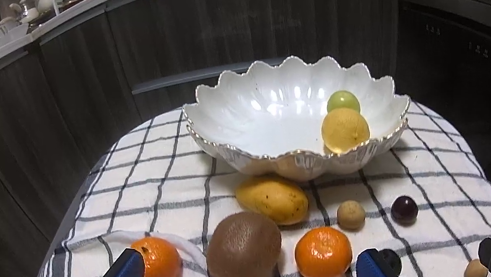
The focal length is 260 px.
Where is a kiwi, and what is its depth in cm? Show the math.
Position in the image: (245, 245)
Edge pixels: (207, 249), (280, 249)
Apparent size = 280 - 207 = 73 px
True size ≈ 5.6 cm
Depth = focal length * true size / apparent size = 260 * 5.6 / 73 = 19.9 cm
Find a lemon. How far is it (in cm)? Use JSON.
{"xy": [345, 127], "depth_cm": 25.8}
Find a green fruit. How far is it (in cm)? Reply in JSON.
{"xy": [340, 99], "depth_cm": 32.4}
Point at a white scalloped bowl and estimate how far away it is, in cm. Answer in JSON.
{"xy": [261, 118], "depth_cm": 39.4}
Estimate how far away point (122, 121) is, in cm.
95.4
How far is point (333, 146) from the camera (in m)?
0.272
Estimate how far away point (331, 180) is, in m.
0.284
